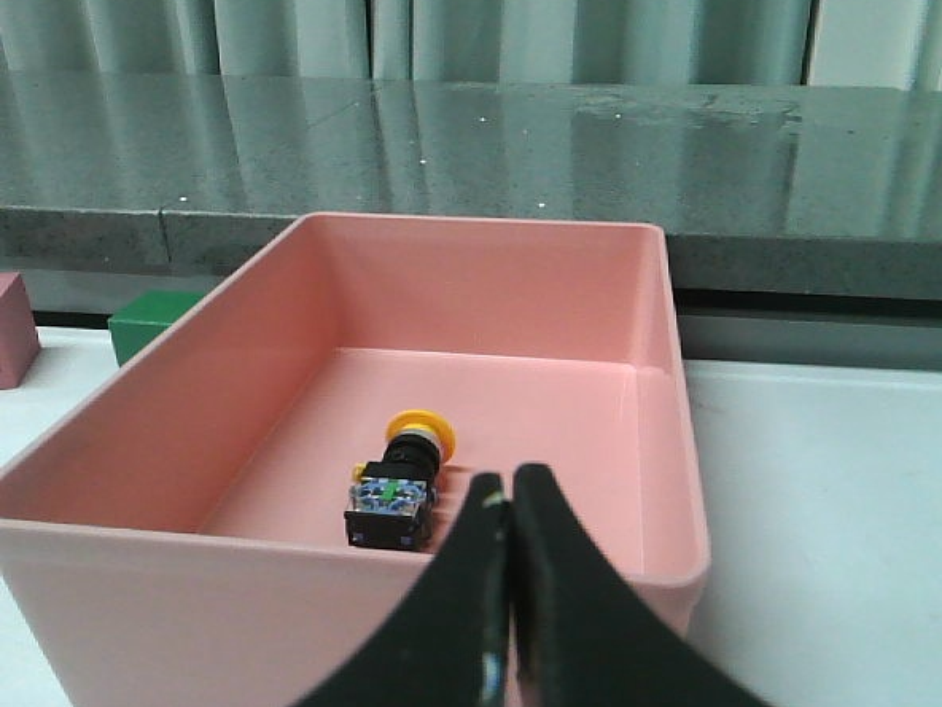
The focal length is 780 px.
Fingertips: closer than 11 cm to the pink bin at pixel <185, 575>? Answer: no
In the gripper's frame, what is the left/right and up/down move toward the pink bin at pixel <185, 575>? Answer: 10.3 cm to the left; 9.1 cm down
